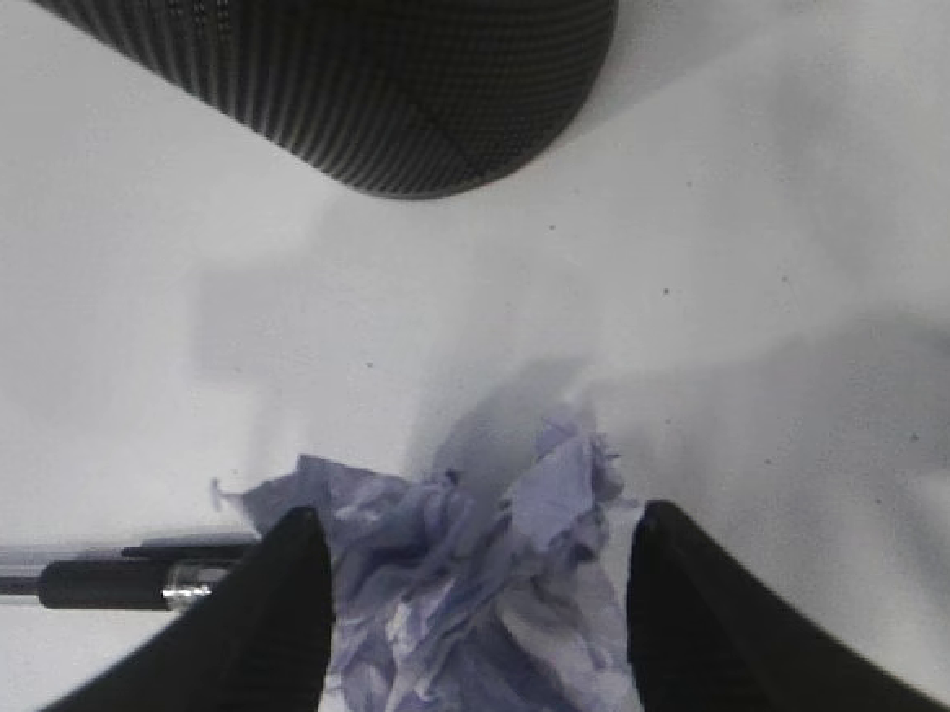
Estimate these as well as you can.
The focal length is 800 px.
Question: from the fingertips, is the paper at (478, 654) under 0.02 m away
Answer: No.

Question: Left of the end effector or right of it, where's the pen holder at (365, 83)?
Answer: From what I can see, left.

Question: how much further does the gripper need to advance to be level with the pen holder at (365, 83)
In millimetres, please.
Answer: I'd say 10 mm.

